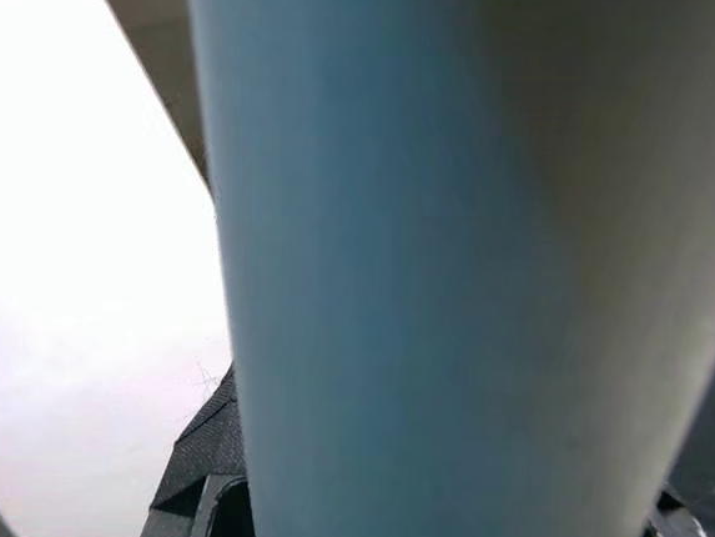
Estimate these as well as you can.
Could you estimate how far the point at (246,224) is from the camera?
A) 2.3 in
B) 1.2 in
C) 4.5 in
A
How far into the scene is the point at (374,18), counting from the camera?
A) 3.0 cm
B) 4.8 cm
B
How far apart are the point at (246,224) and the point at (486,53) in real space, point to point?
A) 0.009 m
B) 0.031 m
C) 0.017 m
B
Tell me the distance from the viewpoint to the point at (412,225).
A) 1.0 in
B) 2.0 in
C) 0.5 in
B
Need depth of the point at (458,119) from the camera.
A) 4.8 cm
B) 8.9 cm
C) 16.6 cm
A
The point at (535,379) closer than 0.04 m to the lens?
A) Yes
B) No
B
